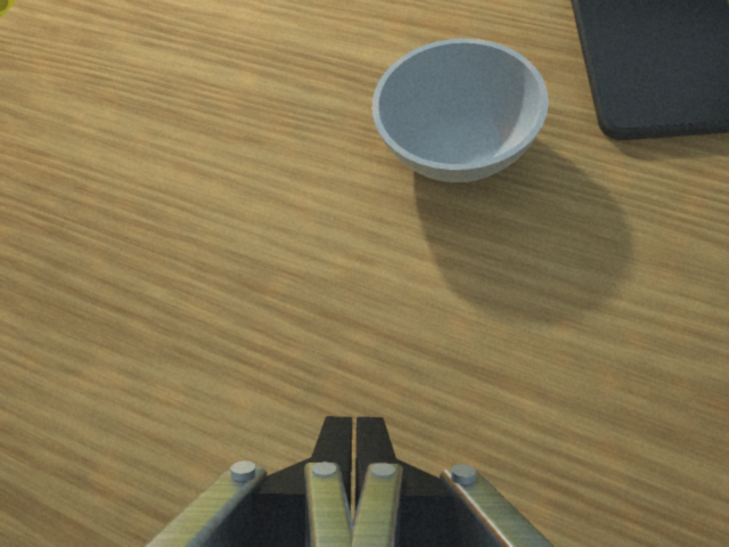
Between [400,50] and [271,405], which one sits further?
[400,50]

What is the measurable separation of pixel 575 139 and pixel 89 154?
0.841 feet

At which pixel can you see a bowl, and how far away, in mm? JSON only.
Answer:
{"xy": [459, 108], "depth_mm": 330}

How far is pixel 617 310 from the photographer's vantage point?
0.27 metres

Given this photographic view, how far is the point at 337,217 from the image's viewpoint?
1.022ft

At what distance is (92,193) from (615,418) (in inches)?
10.78

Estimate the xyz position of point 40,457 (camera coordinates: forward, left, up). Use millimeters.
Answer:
(271, 136, -77)

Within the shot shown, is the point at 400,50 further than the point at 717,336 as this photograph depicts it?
Yes

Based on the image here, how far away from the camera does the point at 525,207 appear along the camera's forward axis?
0.30 m

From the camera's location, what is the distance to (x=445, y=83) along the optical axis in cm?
32.7

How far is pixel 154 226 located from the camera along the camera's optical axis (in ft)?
1.06

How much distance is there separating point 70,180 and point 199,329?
0.12 meters

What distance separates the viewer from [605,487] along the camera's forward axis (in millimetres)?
239

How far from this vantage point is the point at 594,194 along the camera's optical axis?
300 mm

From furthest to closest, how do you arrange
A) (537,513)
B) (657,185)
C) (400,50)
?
(400,50), (657,185), (537,513)

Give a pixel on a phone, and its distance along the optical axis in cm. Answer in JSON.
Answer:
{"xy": [656, 65], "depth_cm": 32.2}

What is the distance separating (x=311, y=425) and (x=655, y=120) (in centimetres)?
21.4

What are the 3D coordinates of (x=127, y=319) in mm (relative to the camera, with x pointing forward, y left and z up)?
(298, 110, -21)

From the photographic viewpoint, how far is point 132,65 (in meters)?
0.38
